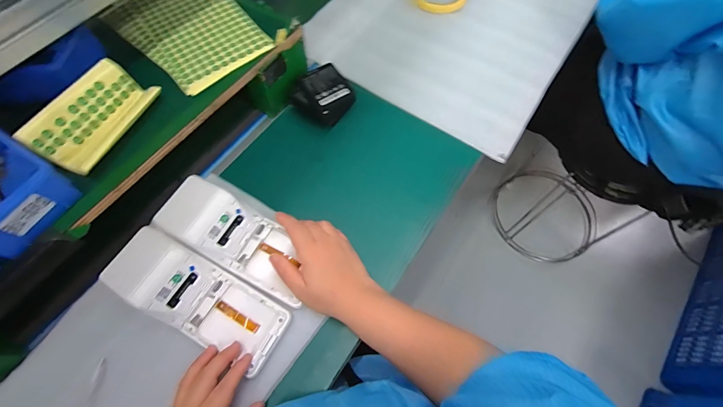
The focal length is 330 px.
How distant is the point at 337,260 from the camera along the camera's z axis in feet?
1.22

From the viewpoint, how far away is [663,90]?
51.7 centimetres

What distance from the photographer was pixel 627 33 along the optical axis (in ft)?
1.75

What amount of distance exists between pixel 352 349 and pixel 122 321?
27.4 cm

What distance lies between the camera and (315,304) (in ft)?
1.19

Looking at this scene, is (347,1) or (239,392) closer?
(239,392)

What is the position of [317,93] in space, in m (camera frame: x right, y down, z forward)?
(-0.063, -0.158, 0.477)

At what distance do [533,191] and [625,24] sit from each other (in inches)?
27.93

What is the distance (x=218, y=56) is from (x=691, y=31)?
633 millimetres

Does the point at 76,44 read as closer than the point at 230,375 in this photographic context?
No

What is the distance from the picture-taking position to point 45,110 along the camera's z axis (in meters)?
0.34

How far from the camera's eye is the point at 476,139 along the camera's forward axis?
0.50m

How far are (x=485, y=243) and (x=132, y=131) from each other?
1.13 meters

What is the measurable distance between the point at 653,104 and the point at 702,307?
95.6cm

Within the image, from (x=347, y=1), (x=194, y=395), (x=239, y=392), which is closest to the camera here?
(x=194, y=395)

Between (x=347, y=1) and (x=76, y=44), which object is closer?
(x=76, y=44)

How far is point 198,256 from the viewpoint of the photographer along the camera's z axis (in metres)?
0.39

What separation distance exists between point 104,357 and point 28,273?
0.406ft

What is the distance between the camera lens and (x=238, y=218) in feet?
1.34

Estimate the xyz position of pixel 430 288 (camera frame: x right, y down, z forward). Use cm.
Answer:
(22.7, 27.9, 108.4)

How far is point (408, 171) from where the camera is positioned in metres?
0.55

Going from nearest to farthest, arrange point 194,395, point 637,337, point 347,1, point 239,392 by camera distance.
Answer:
point 194,395 → point 239,392 → point 347,1 → point 637,337

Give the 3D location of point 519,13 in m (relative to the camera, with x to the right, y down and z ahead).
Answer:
(0.294, -0.353, 0.616)
